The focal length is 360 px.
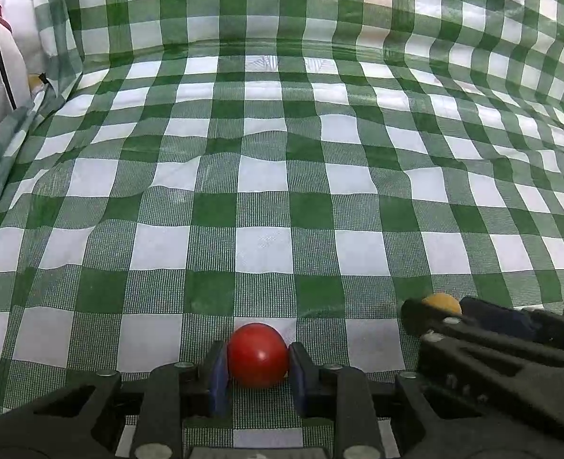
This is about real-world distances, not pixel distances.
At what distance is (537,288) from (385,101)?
0.214 meters

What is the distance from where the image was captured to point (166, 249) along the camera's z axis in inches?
7.75

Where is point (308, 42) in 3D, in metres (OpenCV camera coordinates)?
(0.032, -0.206, 0.352)

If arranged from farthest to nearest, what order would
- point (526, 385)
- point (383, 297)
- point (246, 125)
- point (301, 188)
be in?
1. point (246, 125)
2. point (301, 188)
3. point (383, 297)
4. point (526, 385)

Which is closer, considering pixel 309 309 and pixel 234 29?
pixel 309 309

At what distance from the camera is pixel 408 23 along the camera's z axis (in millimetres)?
337

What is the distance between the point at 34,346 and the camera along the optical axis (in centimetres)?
14.6

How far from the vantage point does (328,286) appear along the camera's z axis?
0.655 feet

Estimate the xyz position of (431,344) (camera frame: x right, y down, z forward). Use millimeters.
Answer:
(52, 38, 109)

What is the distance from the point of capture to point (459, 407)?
0.244 ft

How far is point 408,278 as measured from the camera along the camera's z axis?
0.208 metres

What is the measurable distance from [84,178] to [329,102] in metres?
0.213

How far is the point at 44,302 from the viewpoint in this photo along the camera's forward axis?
0.162 metres

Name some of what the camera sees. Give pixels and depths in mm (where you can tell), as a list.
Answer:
- yellow fruit (440, 302)
- red fruit (257, 354): 138 mm

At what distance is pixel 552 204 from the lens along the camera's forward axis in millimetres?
265

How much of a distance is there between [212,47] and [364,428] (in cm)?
37.8

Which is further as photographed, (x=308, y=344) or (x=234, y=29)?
(x=234, y=29)

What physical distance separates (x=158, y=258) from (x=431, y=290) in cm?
16.5
